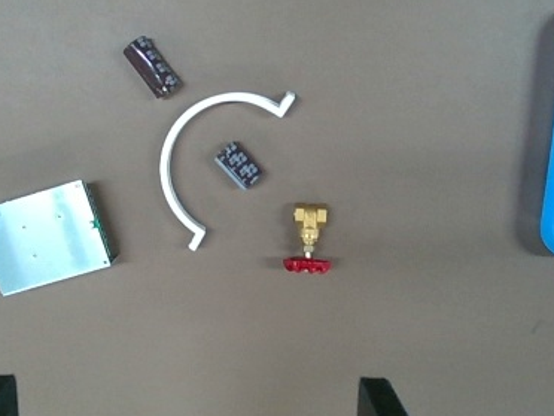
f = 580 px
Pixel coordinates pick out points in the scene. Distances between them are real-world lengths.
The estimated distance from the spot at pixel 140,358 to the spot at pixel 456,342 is 0.37 m.
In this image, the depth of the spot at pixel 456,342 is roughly 0.69 m.
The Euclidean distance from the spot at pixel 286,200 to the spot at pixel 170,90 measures 0.17 m.
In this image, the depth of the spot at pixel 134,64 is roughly 0.59 m.
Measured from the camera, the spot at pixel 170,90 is 0.59 m away.
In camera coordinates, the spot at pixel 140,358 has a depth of 0.67 m.
